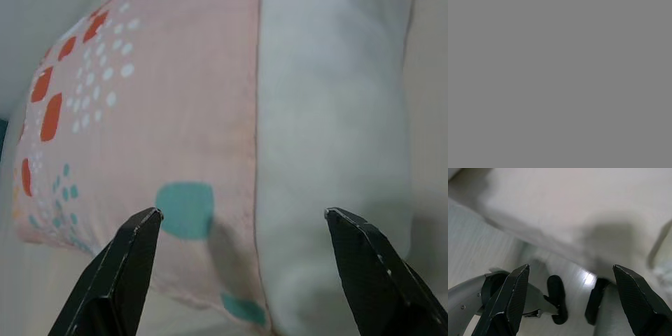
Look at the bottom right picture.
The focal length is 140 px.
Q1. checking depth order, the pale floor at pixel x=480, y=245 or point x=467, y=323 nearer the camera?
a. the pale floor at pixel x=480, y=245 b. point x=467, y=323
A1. b. point x=467, y=323

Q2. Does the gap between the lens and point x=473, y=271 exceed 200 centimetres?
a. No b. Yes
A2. a. No

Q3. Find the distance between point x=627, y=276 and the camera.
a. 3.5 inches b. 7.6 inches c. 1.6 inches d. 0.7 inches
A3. a. 3.5 inches

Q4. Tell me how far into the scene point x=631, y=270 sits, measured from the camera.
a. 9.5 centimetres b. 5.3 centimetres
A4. a. 9.5 centimetres

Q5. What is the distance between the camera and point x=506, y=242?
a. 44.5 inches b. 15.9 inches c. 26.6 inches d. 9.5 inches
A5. c. 26.6 inches

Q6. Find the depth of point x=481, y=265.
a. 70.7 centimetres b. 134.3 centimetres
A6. a. 70.7 centimetres

